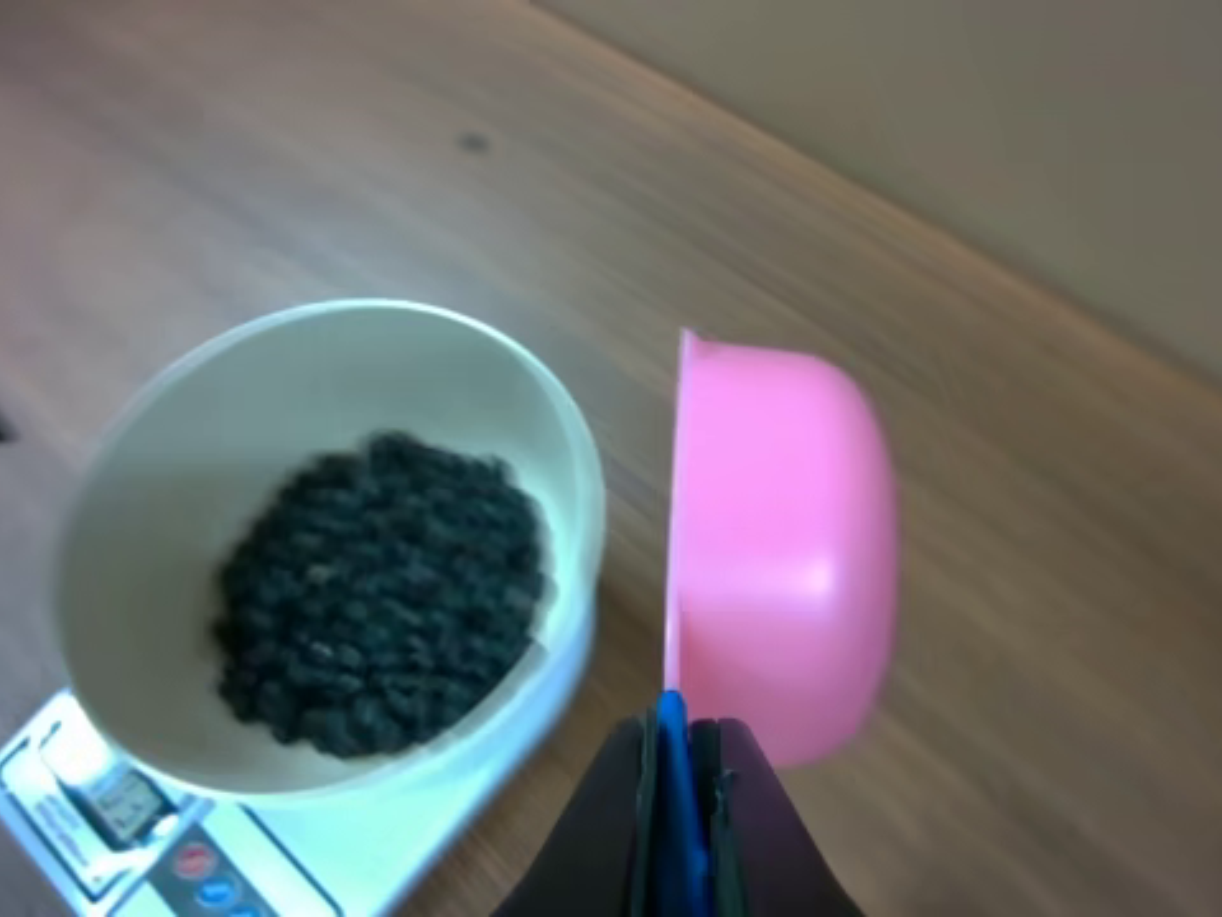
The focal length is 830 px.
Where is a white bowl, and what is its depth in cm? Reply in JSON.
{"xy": [339, 370], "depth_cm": 30.8}
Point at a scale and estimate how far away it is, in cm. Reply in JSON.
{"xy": [146, 852], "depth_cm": 28.6}
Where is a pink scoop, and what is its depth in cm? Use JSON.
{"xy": [780, 602], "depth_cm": 12.0}
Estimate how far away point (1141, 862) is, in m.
0.30
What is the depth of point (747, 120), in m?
0.48
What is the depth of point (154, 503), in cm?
28.2
